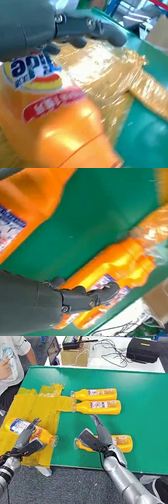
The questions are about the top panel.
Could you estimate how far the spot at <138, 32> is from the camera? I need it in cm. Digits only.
79.2

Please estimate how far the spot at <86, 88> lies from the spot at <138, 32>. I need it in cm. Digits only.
59.6

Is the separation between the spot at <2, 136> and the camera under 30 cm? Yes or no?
yes

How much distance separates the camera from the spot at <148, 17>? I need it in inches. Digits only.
30.0

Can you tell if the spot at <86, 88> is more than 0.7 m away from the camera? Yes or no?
no

